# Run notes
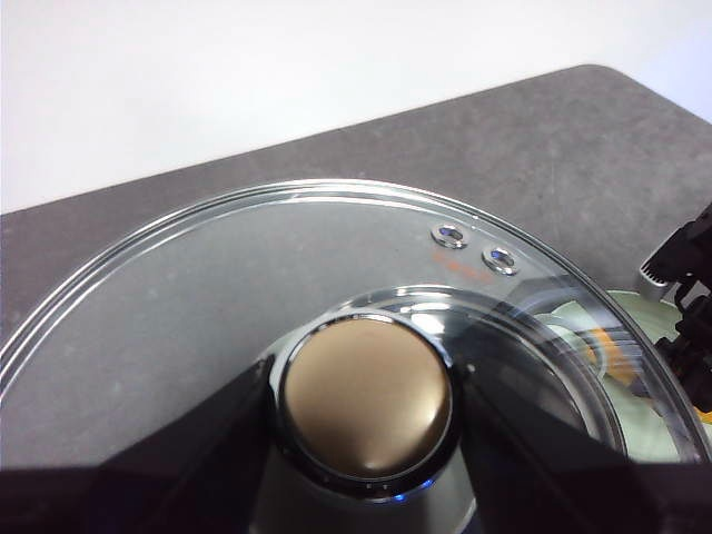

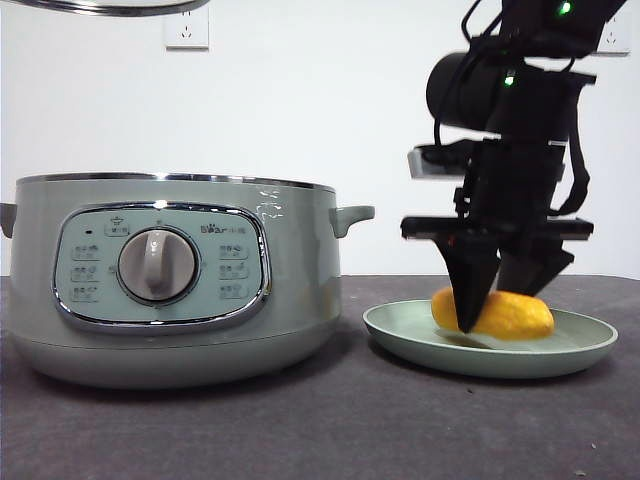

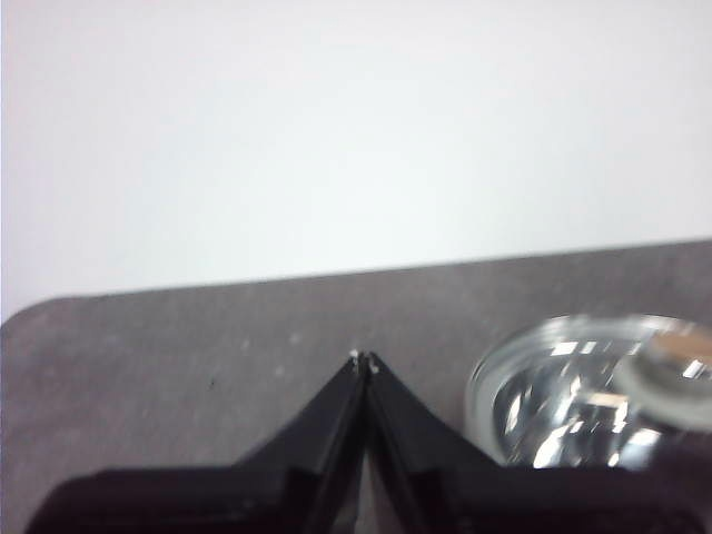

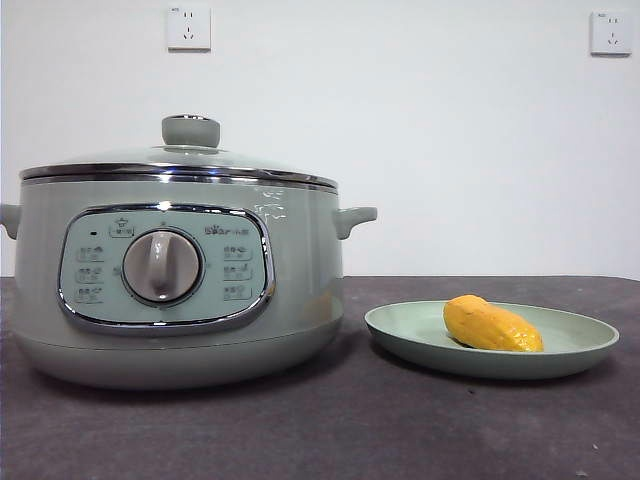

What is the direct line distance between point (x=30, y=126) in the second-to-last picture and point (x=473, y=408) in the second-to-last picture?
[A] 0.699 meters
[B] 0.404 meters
A

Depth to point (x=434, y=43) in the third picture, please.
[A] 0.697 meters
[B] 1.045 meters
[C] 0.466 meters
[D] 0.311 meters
A

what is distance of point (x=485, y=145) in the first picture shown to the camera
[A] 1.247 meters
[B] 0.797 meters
B

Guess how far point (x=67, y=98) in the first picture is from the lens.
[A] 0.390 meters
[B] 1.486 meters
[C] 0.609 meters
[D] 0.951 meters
C

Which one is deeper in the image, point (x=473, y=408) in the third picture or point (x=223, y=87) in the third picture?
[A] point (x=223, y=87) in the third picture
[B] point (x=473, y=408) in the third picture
A

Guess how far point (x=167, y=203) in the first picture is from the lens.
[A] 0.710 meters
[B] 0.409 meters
A

